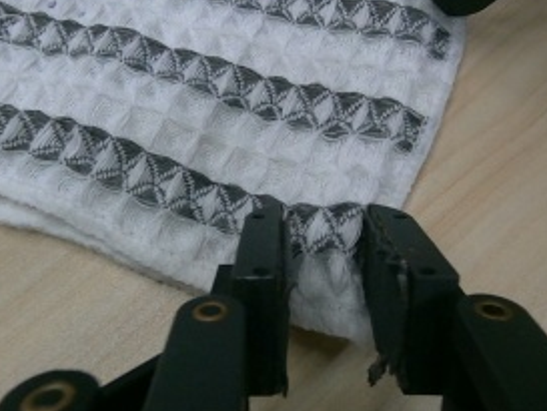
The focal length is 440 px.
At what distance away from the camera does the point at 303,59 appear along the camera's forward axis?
0.421ft

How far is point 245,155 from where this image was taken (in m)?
0.12

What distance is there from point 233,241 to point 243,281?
0.124ft

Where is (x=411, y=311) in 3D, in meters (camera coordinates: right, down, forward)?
(0.022, 0.017, 0.067)

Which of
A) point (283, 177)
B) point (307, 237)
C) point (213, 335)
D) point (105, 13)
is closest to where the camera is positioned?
point (213, 335)

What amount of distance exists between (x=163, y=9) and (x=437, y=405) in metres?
0.14

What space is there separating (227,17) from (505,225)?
0.10m

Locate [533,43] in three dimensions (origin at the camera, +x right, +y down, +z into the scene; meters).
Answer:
(0.083, -0.052, 0.135)

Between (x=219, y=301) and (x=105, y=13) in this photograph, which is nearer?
(x=219, y=301)

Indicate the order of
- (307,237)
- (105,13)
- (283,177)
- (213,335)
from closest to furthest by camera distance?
(213,335) < (307,237) < (283,177) < (105,13)

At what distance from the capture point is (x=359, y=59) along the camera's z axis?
12.7cm

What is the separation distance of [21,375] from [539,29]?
177 mm

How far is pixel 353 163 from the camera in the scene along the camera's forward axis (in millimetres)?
115

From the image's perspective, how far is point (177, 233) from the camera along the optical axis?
0.11m

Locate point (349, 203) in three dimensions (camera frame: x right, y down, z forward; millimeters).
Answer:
(17, 0, 98)

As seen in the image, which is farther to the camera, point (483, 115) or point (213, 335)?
point (483, 115)

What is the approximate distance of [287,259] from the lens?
0.09m

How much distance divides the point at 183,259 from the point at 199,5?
8.2cm

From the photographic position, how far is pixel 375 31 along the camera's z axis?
0.13 meters

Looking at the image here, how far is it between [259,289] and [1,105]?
0.10 metres

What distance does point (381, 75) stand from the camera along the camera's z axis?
0.12m

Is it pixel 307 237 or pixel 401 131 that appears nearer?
pixel 307 237

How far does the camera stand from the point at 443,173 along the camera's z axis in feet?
0.39
